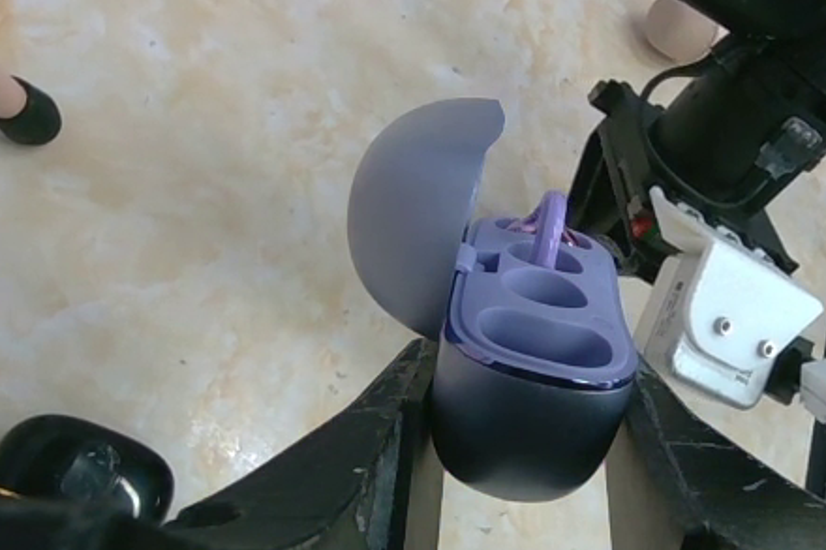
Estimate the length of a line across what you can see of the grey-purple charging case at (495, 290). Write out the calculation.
Real size ≈ 6.5 cm
Endpoints: (415, 112), (582, 483)
Apparent size = √((582 - 415)² + (483 - 112)²) = 407 px
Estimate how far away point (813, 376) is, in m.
0.258
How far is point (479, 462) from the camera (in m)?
0.110
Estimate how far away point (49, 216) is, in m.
0.288
